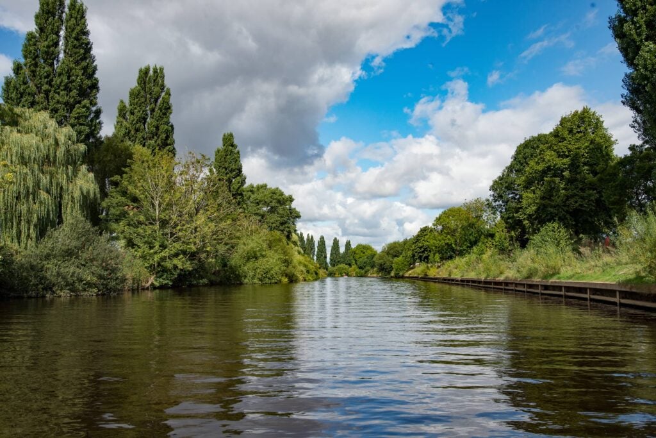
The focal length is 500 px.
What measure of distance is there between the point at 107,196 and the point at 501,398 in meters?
48.3

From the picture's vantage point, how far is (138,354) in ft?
31.5

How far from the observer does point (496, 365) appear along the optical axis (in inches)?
339

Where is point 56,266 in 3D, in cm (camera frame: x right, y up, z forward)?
(-1602, -279, 2945)

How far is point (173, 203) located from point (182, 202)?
5.13 ft

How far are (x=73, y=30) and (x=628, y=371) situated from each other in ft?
162

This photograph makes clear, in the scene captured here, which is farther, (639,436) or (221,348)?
(221,348)

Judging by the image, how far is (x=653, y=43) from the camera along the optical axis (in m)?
22.5

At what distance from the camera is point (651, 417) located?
5461 mm

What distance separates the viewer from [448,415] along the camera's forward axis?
18.5 feet

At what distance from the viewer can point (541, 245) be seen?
3703cm

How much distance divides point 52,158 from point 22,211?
4.99 meters

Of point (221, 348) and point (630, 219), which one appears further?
point (630, 219)

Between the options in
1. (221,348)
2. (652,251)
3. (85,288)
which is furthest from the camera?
(85,288)

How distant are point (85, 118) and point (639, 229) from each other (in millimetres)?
41780

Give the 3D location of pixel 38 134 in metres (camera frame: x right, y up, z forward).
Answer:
(-18.25, 5.32, 31.47)

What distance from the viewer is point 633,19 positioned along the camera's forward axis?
24.3m

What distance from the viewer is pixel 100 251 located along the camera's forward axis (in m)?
33.0

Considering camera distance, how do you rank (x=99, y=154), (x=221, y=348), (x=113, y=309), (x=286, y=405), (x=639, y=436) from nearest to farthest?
(x=639, y=436)
(x=286, y=405)
(x=221, y=348)
(x=113, y=309)
(x=99, y=154)

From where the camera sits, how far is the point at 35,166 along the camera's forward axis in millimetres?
29719

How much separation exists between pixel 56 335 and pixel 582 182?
126 ft

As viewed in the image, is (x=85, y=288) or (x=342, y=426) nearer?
(x=342, y=426)

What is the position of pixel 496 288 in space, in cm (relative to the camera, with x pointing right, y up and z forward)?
(1454, -596, 4306)
